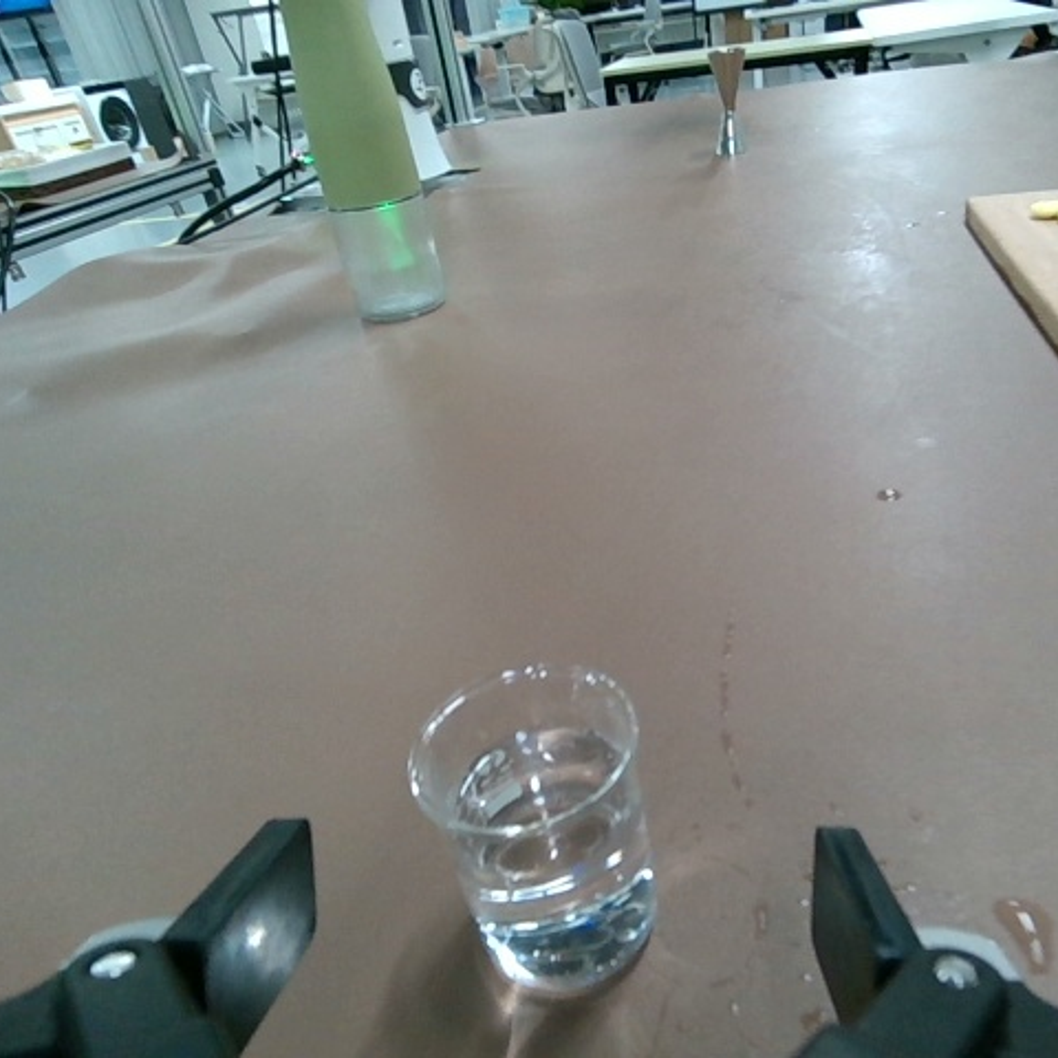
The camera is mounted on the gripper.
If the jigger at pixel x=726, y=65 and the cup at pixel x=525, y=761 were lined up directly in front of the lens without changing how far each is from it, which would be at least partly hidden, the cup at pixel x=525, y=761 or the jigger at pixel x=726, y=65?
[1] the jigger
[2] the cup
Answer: 1
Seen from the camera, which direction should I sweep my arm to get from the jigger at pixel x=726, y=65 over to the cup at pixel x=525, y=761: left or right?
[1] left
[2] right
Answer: 1
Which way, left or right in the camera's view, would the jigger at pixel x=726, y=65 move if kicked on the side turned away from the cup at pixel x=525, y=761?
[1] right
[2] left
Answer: 2
